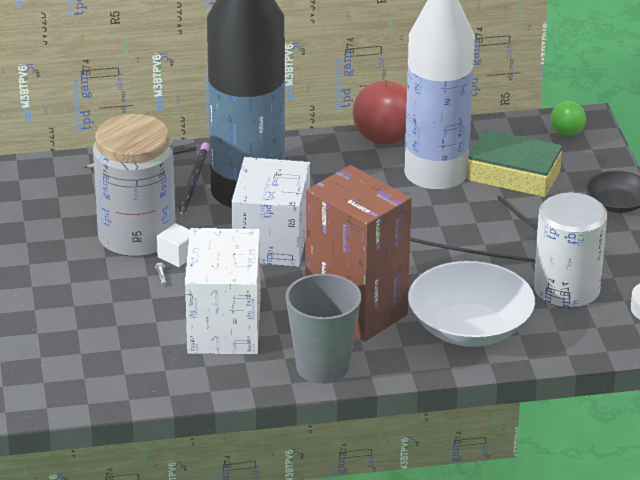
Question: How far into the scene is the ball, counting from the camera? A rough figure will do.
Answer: The camera is 10 feet from the ball.

